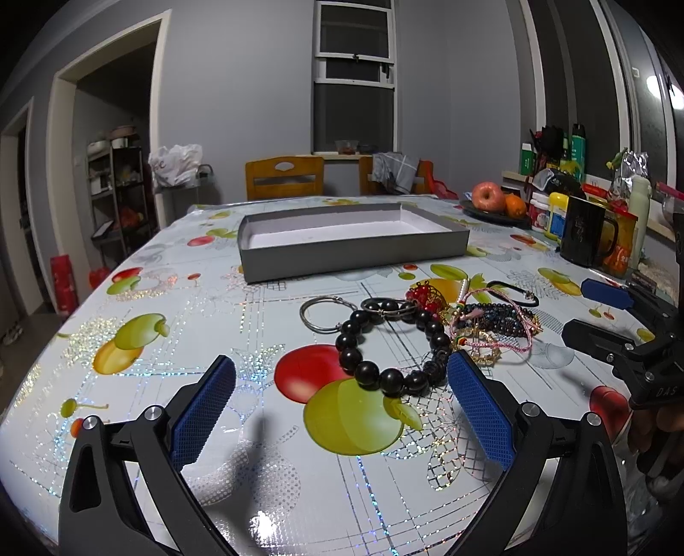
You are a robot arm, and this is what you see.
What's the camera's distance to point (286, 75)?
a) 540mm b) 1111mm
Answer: b) 1111mm
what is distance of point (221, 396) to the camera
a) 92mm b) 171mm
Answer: a) 92mm
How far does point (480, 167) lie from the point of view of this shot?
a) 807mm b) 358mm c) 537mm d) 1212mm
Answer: d) 1212mm
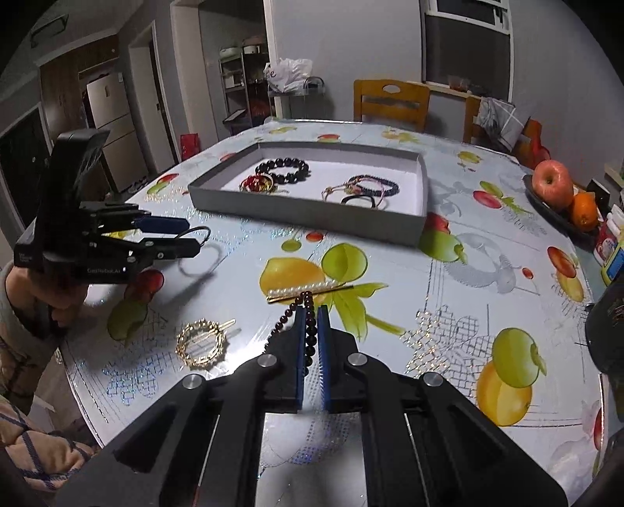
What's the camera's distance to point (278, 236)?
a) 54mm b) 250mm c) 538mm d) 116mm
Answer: b) 250mm
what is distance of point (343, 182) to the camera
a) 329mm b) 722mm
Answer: a) 329mm
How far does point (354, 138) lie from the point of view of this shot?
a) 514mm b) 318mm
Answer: a) 514mm
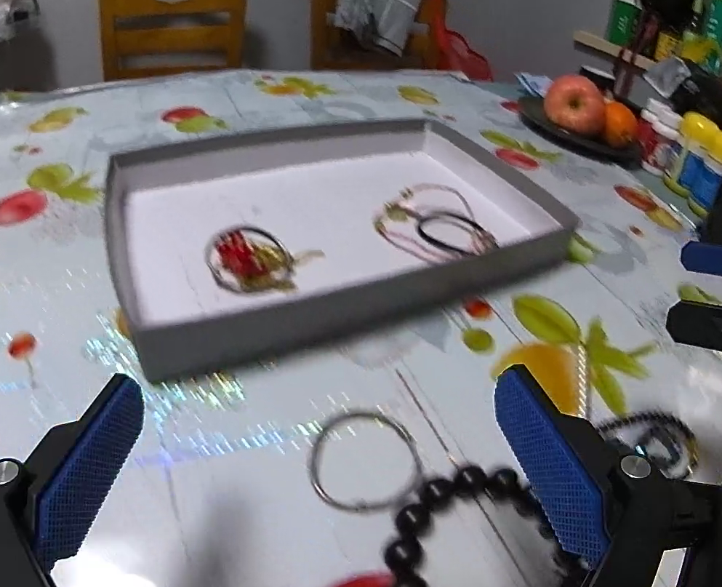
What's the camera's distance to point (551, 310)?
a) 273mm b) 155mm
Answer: a) 273mm
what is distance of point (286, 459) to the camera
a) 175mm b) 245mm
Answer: a) 175mm
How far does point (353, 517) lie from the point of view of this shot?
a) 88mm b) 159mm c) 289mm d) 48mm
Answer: b) 159mm
